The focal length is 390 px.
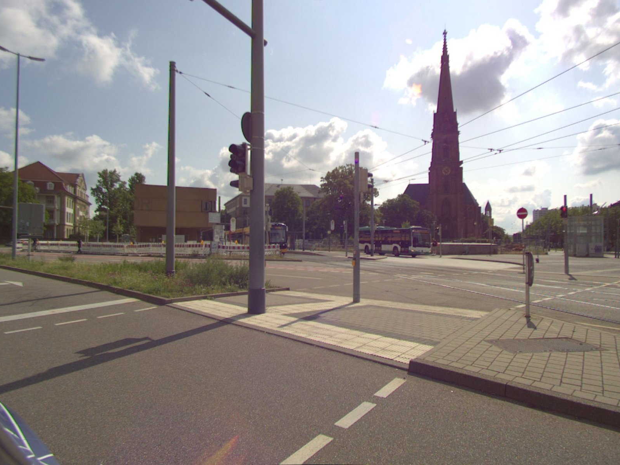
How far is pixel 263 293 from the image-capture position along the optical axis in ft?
35.5

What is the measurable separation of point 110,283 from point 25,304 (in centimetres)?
256

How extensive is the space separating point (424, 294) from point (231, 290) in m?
5.30

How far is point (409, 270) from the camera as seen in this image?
20.7 metres

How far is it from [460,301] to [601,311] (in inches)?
111

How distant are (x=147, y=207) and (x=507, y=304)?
43011 millimetres

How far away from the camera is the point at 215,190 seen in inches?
1866

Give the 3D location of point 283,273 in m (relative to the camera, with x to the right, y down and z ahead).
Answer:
(-1.27, 1.88, 18.37)

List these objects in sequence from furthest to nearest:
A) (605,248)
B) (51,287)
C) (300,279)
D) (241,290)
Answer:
(605,248)
(300,279)
(51,287)
(241,290)

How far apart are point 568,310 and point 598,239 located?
134 feet

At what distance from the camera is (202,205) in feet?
154

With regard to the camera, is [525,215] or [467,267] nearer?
[525,215]

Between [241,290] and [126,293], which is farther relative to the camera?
[241,290]

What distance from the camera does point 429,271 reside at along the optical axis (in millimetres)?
19368

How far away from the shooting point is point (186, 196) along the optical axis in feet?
152

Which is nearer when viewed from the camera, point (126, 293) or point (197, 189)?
point (126, 293)

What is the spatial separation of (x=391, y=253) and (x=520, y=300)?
31.9 m

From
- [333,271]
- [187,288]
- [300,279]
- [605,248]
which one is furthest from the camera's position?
[605,248]

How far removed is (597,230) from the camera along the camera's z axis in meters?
40.1

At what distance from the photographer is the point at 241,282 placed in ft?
37.9

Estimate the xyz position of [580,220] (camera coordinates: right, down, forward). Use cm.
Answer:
(2897, -128, 4068)

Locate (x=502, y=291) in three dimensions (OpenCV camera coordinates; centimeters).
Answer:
(558, 166, 1105)

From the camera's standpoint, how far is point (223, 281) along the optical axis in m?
11.6
